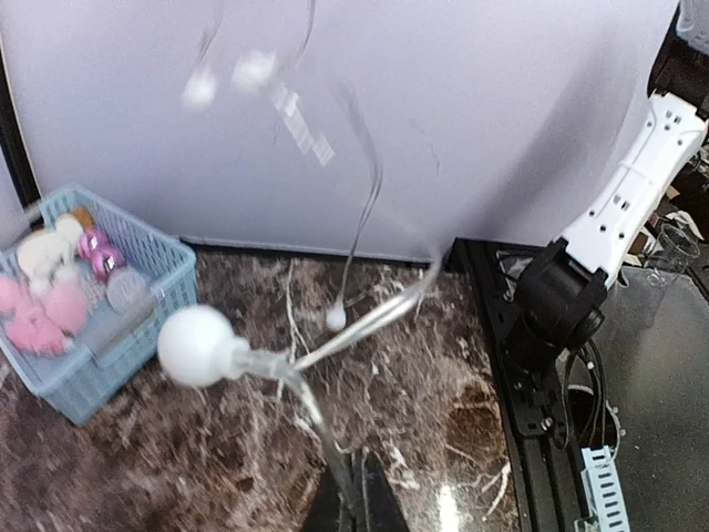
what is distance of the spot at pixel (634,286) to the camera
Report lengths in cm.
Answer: roughly 50.9 cm
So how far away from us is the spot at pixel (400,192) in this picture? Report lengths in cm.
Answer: roughly 51.1 cm
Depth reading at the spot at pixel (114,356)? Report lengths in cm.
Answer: roughly 29.9 cm
